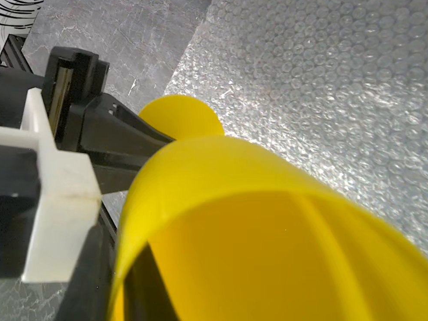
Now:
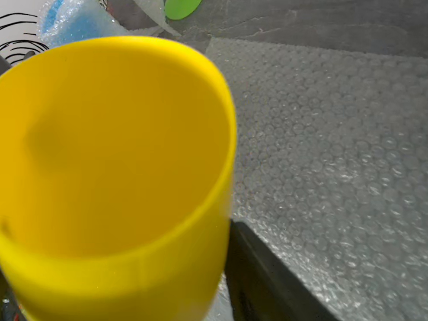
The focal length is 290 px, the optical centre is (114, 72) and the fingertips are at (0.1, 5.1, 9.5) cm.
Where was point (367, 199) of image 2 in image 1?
[402, 127]
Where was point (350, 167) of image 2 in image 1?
[394, 94]
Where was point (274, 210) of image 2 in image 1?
[298, 124]
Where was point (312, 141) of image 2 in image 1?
[357, 61]
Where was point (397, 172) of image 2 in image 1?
out of view
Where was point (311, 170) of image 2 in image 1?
[348, 91]
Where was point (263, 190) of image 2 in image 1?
[289, 104]
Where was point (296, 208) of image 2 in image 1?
[321, 126]
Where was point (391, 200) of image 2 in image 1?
out of view
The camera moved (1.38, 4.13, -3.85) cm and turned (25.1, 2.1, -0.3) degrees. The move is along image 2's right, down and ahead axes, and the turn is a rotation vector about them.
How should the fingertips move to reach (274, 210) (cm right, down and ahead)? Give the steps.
Match in image 1: (298, 124)
Lens distortion: small, but non-square pixels can throw off triangulation
Depth by eye ≈ 28.1 cm
Right of the camera ≈ 15.6 cm
Down from the camera ≈ 12.4 cm
Offset = (right, down, depth) − fingertips = (15.6, 12.4, 28.1) − (0.1, 5.1, 9.5) = (15.5, 7.3, 18.6) cm
Is that point where the fingertips would close? no
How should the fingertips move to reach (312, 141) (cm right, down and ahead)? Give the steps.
Match in image 1: (357, 61)
Lens distortion: small, but non-square pixels can throw off triangulation
Depth by eye ≈ 28.3 cm
Right of the camera ≈ 19.4 cm
Down from the camera ≈ 6.3 cm
Offset = (right, down, depth) − fingertips = (19.4, 6.3, 28.3) − (0.1, 5.1, 9.5) = (19.3, 1.2, 18.8) cm
Is that point where the fingertips would close? no
